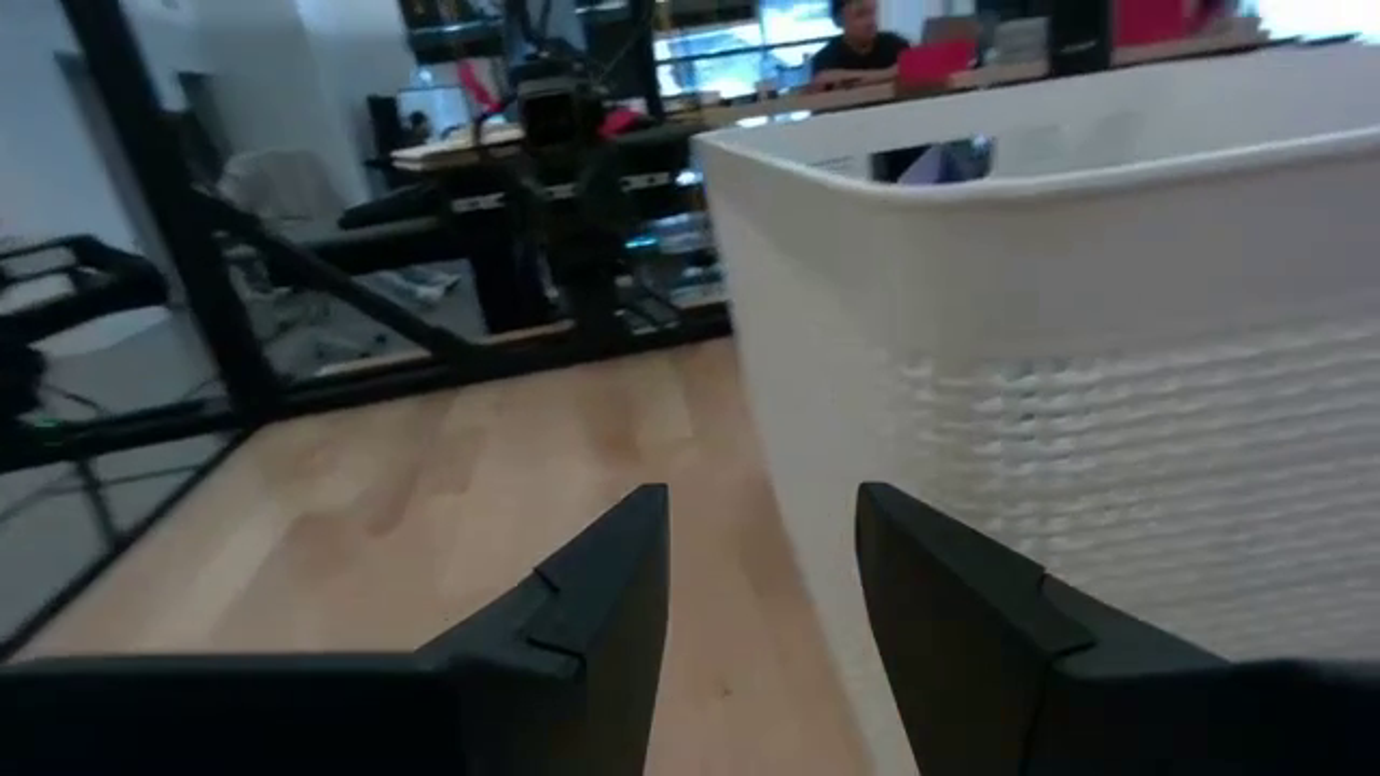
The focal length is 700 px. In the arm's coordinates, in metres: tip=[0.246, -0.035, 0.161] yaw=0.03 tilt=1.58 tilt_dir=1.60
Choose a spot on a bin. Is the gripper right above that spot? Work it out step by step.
Bin: pixel (1061, 343)
Going straight down, the gripper lands: below the picture
Offset right in the picture: about 0.046 m
Offset up in the picture: about 0.002 m
Picture right, in the arm's axes = (cos(yaw), sin(yaw)) = (cos(0.03), sin(0.03)) = (1.000, 0.030)
Picture up, in the arm's axes = (-sin(yaw), cos(yaw)) = (-0.030, 1.000)
Move = offset right * picture right + offset up * picture up = 0.046 * (1.000, 0.030) + 0.002 * (-0.030, 1.000) = (0.046, 0.003) m
New position = tip + move = (0.246, -0.035) + (0.046, 0.003) = (0.292, -0.032) m
Length of the move = sqrt(0.046^2 + 0.003^2) = 0.046 m
Lined up (within 0.02 m)? 0.046 >= 0.02, so no
